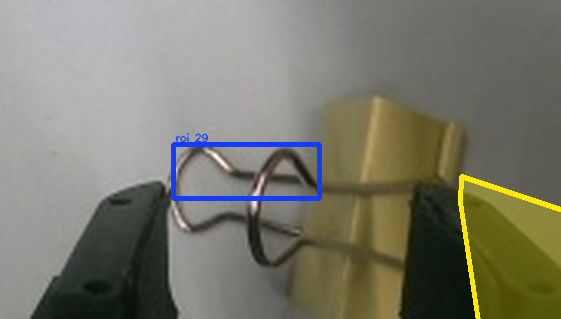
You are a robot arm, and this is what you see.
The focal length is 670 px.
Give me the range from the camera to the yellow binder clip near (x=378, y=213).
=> 4.7 inches
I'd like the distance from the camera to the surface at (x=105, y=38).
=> 5.4 inches
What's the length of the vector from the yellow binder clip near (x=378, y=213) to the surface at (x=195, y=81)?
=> 1.9 inches
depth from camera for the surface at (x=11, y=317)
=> 5.3 inches
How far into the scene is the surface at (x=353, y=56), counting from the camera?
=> 5.5 inches
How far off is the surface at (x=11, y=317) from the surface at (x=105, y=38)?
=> 2.4 inches
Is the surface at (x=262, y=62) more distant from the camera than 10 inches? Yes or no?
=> No
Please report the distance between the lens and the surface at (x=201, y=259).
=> 5.4 inches
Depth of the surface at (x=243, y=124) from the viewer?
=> 5.5 inches
